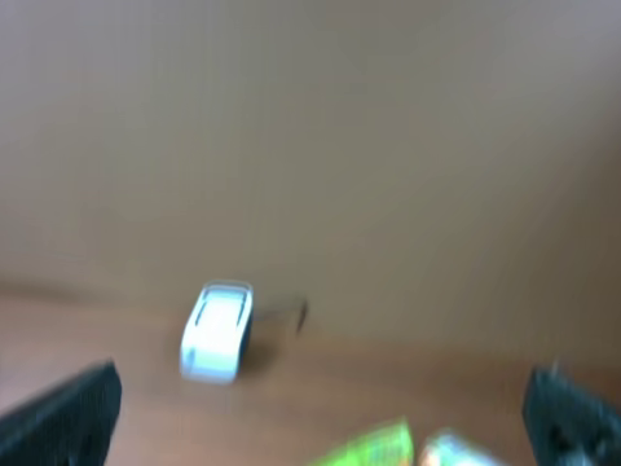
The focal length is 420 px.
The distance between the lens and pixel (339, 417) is 57.1 centimeters.
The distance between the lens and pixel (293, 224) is 71.9 centimeters.
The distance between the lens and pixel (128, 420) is 55.4 centimeters.
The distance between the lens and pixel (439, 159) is 64.0 centimeters.
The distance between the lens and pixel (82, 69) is 69.4 centimeters.
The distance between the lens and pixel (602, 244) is 63.8 centimeters.
